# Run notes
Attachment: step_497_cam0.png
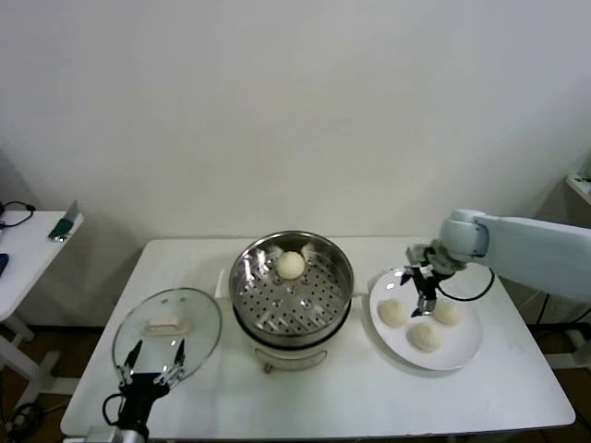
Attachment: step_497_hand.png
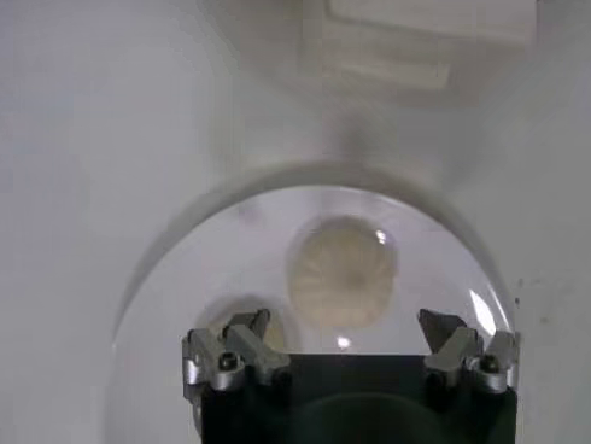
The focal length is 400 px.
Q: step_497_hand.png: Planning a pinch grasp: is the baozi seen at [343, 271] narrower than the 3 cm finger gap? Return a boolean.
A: false
